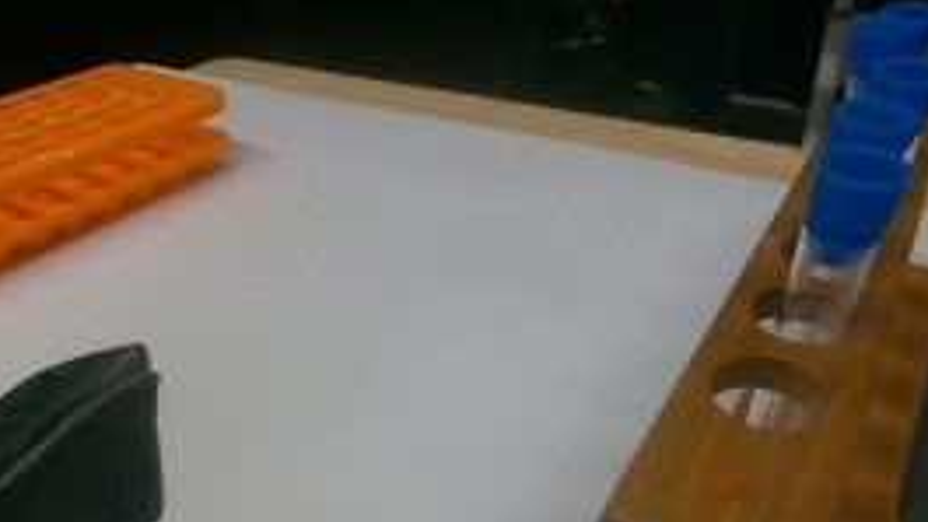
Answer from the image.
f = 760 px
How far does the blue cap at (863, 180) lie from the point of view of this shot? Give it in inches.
From the viewpoint of this photo, the blue cap at (863, 180) is 6.1in away.

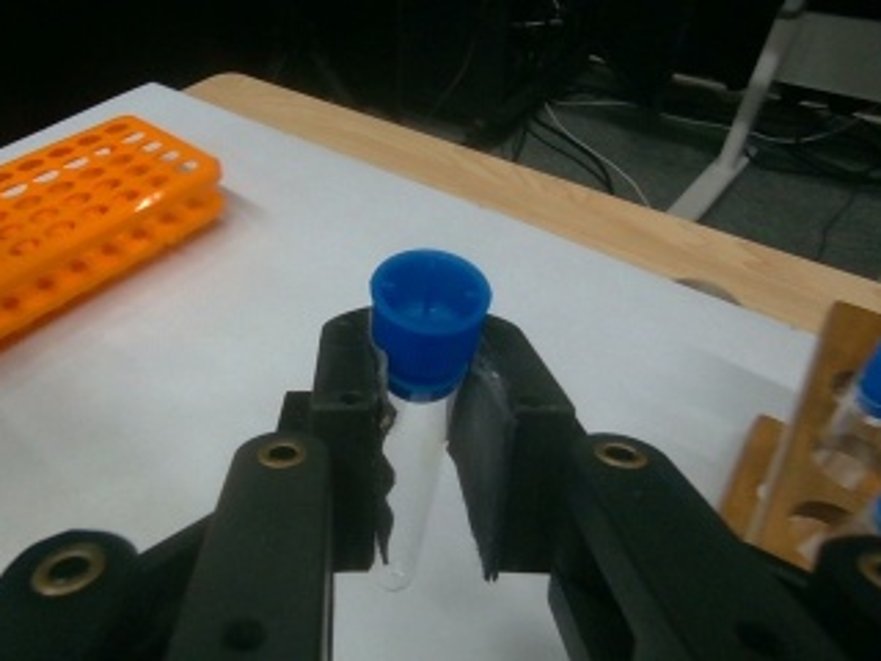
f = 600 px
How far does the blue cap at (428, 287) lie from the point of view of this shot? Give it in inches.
From the viewpoint of this photo, the blue cap at (428, 287) is 2.9in away.

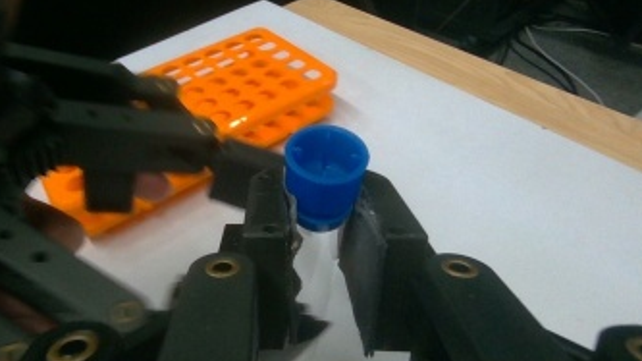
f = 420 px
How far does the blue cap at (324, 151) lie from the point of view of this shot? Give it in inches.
From the viewpoint of this photo, the blue cap at (324, 151) is 3.0in away.

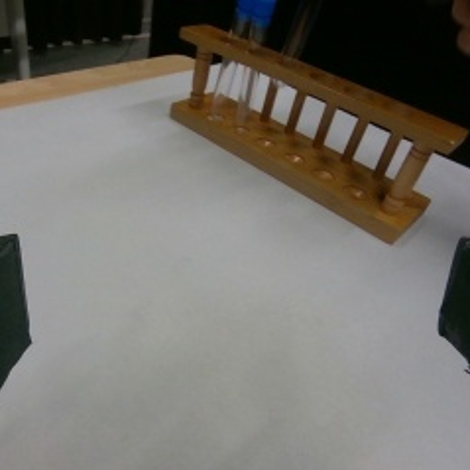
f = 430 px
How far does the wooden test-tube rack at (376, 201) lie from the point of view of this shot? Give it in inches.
From the viewpoint of this photo, the wooden test-tube rack at (376, 201) is 13.1in away.

